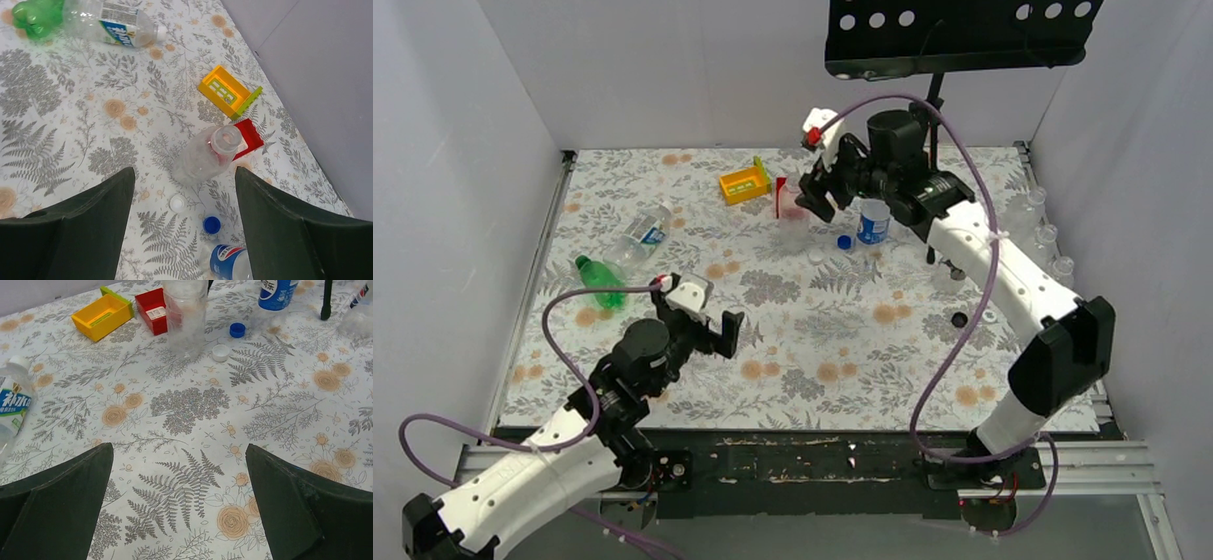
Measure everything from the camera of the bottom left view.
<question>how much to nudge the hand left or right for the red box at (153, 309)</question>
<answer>Probably 6.5 centimetres left.</answer>
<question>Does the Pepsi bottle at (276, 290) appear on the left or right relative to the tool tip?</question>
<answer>Confirmed: right.</answer>
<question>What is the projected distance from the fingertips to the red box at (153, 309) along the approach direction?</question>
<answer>Roughly 42.8 centimetres.</answer>
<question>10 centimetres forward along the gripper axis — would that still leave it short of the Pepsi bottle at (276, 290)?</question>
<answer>yes</answer>
